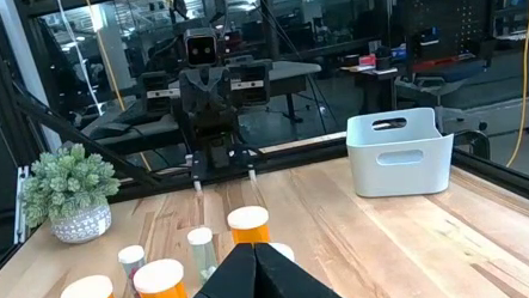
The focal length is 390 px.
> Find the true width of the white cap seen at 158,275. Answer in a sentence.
The physical width of the white cap seen at 158,275 comes out to 4.5 cm.
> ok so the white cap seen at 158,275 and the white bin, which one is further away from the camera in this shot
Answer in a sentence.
Between the white cap seen at 158,275 and the white bin, the greater distance from the camera belongs to the white bin.
